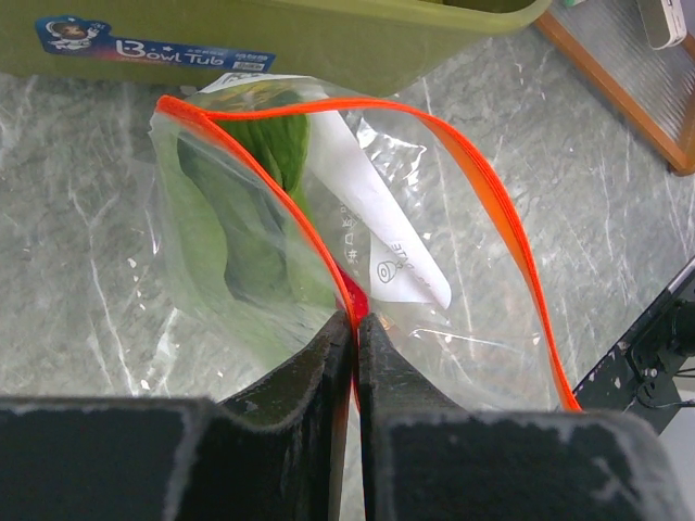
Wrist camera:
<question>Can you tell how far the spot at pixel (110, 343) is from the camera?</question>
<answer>About 31.5 centimeters</answer>
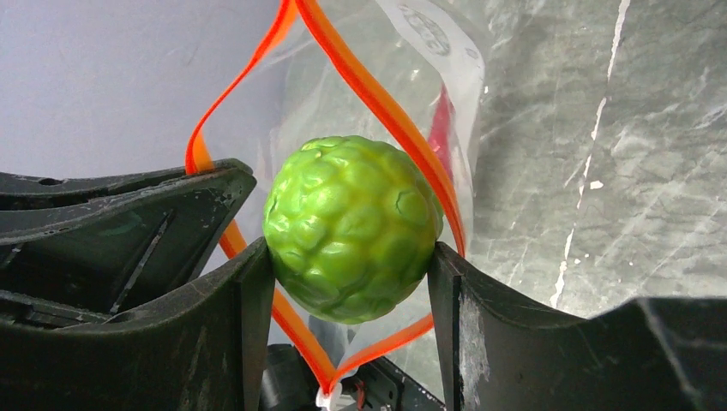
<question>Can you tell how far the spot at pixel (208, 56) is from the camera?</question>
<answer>About 57.8 centimeters</answer>
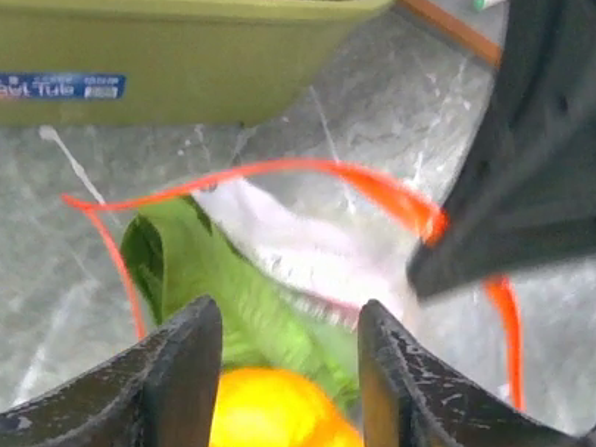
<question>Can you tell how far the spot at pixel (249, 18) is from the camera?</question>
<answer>About 33.0 centimeters</answer>
